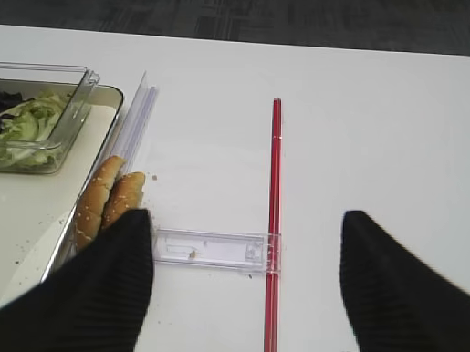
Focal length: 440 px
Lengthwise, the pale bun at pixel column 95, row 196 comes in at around 7.3cm.
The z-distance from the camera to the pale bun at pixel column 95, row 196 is 34.2cm.
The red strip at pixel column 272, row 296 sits 37.8cm from the camera.
